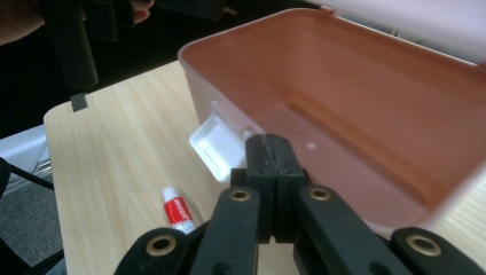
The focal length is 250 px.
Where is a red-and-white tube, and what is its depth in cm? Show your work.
Pixel: (175, 209)
Endpoints: (167, 215), (186, 206)
Size in the image = sqrt((186 - 167)^2 + (215 - 206)^2) = 21 px
True size ≈ 1.8 cm
Depth = focal length * true size / size in the image = 250 * 1.8 / 21 = 21.4 cm
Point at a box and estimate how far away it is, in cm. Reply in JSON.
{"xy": [374, 102], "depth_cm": 25.1}
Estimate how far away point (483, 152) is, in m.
0.182
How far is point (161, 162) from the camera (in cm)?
29.7
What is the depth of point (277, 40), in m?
0.284
